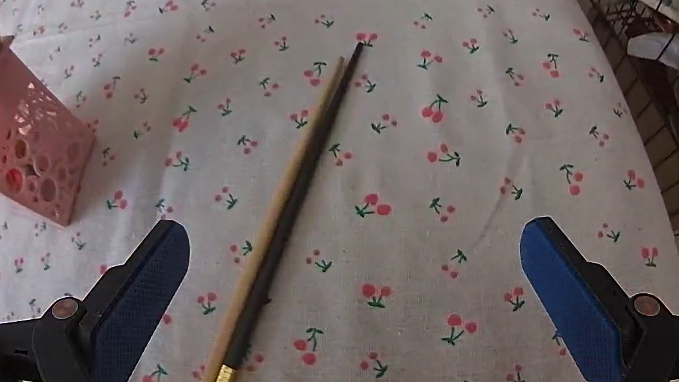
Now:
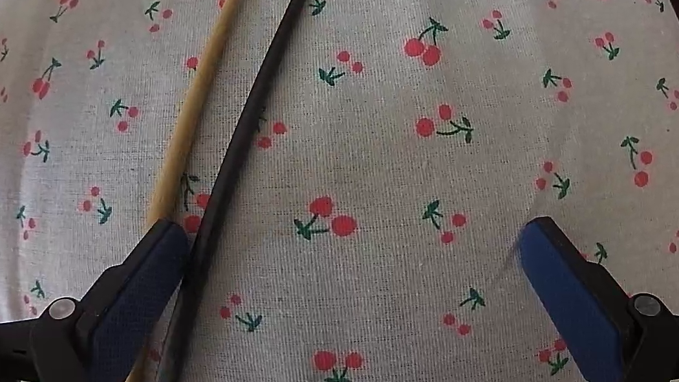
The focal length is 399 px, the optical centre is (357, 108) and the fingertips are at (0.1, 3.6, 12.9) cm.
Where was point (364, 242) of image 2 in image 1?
[394, 219]
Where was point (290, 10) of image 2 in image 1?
[354, 89]
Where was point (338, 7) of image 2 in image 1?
[383, 88]
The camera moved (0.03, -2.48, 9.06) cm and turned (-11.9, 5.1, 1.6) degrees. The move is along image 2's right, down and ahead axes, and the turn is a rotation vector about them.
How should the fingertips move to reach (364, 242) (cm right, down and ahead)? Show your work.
In image 1: (394, 219)
Lens distortion: small
Without the rotation = (394, 219) rotated by (11.9, -5.1, -1.6) degrees = (359, 133)
Disparity in y = 133 - 242 = -109 px
Pixels from centre = 133 - 108 = 25 px
Depth = (focal length × move down - pixels from centre × move ahead) / disparity = (399 × (-2.48) - 25 × 9.06) / (-109) = (-989.52 - 226.5) / (-109) = -1216.02 / (-109) = 11.2 cm
Right of the camera = (x - centre x) × depth / focal length = (364 - 357) × 11.2 / 399 = 0.2 cm
Down from the camera = (y - centre y) × depth / focal length = (242 - 108) × 11.2 / 399 = 3.8 cm
From the fingertips = (right, down, depth) - fingertips = (0.2, 3.8, 11.2) - (0.1, 3.6, 12.9) = (0.1, 0.2, -1.7) cm
Between the fingers? yes
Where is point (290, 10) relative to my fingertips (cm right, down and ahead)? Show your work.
In image 1: (354, 89)
Lens distortion: too large to triangulate
Estimated depth ≈ 13.5 cm
Right of the camera = (x - centre x) × depth / focal length = (290 - 357) × 13.5 / 399 = -2.3 cm
Down from the camera = (y - centre y) × depth / focal length = (10 - 108) × 13.5 / 399 = -3.3 cm
From the fingertips = (right, down, depth) - fingertips = (-2.3, -3.3, 13.5) - (0.1, 3.6, 12.9) = (-2.4, -6.9, 0.6) cm
Between the fingers? no
